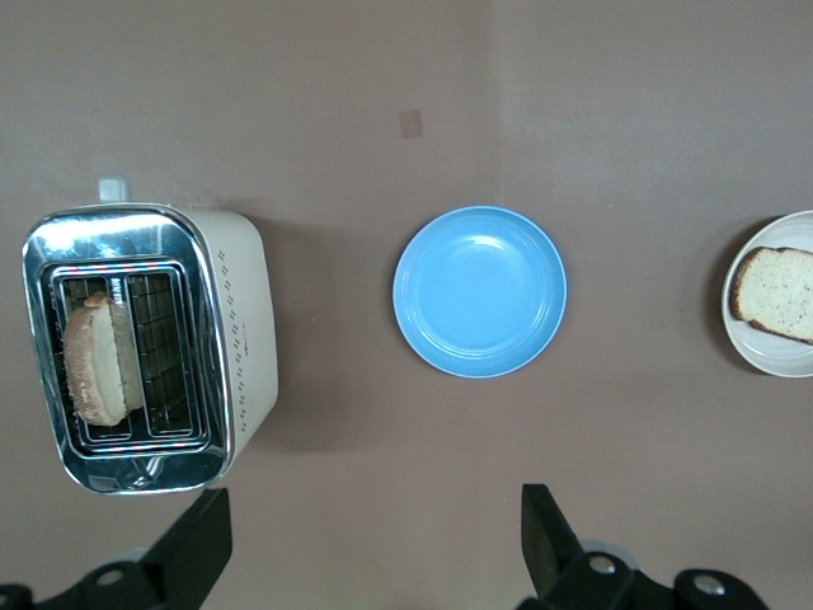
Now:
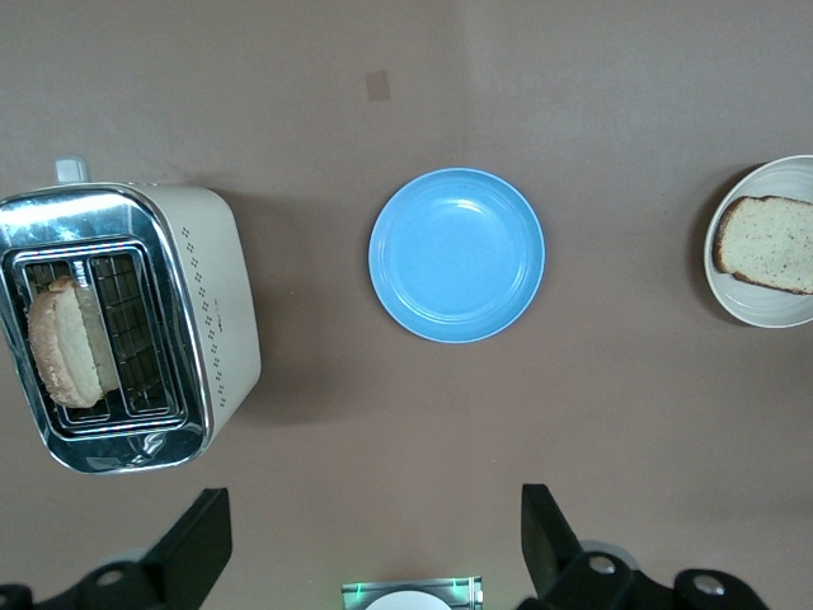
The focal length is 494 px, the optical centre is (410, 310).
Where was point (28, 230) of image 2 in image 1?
[70, 246]
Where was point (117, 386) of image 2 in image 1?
[141, 406]
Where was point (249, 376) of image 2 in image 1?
[267, 401]
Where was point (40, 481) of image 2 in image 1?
[41, 499]
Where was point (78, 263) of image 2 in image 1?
[115, 280]
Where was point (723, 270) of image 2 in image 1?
[740, 317]
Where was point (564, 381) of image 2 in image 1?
[580, 421]
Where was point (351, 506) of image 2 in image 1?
[358, 540]
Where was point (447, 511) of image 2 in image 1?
[456, 550]
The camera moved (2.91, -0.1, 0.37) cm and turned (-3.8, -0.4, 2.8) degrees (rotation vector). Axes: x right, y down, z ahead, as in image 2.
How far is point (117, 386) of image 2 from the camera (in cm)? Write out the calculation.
Match in image 1: (141, 406)
Lens distortion: small
With the camera's turn undone = (141, 406) rotated by (3.8, 0.4, -2.8) degrees = (153, 385)
Disparity in x = 153 − 117 = 36 px
Pixels from centre = 153 − 410 = -257 px
Depth = (focal length × move right − pixels from centre × move ahead) ÷ disparity = (494 × 2.91 − (-257) × 0.37) ÷ 36 = (1437.54 − (-95.09)) ÷ 36 = 1532.63 ÷ 36 = 42.6 cm
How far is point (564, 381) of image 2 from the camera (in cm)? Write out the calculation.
Match in image 1: (580, 421)
Lens distortion: small
With the camera's turn undone = (580, 421) rotated by (3.8, 0.4, -2.8) degrees = (586, 379)
Disparity in x = 586 − 564 = 22 px
Pixels from centre = 586 − 410 = 176 px
Depth = (focal length × move right − pixels from centre × move ahead) ÷ disparity = (494 × 2.91 − 176 × 0.37) ÷ 22 = (1437.54 − 65.12) ÷ 22 = 1372.42 ÷ 22 = 62.4 cm
